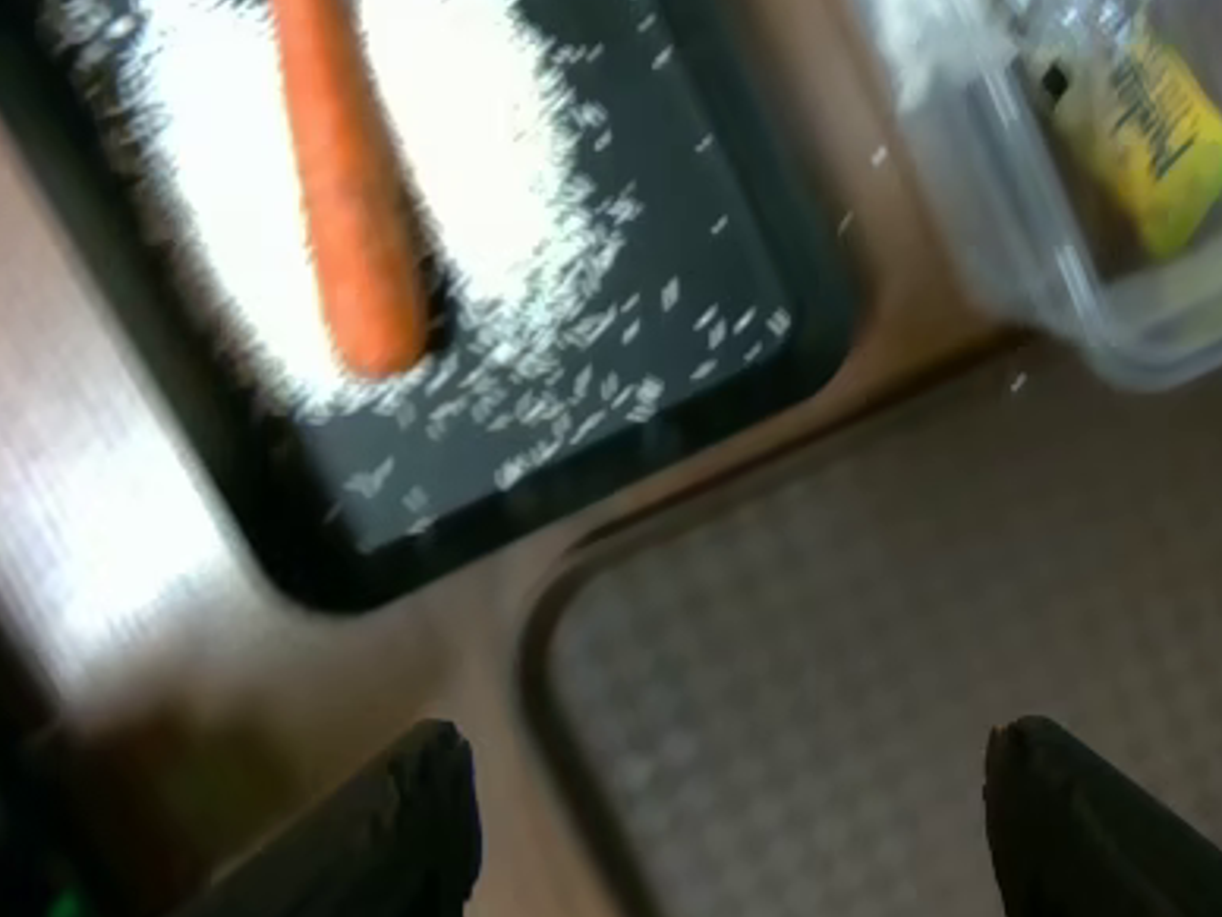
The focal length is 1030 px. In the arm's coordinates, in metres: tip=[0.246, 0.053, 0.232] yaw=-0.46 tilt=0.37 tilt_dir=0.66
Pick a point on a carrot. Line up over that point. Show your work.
Carrot: pixel (360, 241)
Going straight down, the gripper lands at: (593, 426)
Offset right in the picture ≈ -0.067 m
Offset up in the picture ≈ 0.056 m
Picture right, in the arm's axes = (cos(yaw), sin(yaw)) = (cos(-0.46), sin(-0.46)) = (0.896, -0.444)
Picture up, in the arm's axes = (-sin(yaw), cos(yaw)) = (0.444, 0.896)
Move = offset right × picture right + offset up × picture up = -0.067 × (0.896, -0.444) + 0.056 × (0.444, 0.896) = (-0.035, 0.080) m
Goal = tip + move = (0.246, 0.053) + (-0.035, 0.080) = (0.211, 0.133) m
Distance to move = √((-0.035)² + 0.080²) = 0.087 m
Lined up to begin with (within 0.02 m)? 0.087 ≥ 0.02, so no
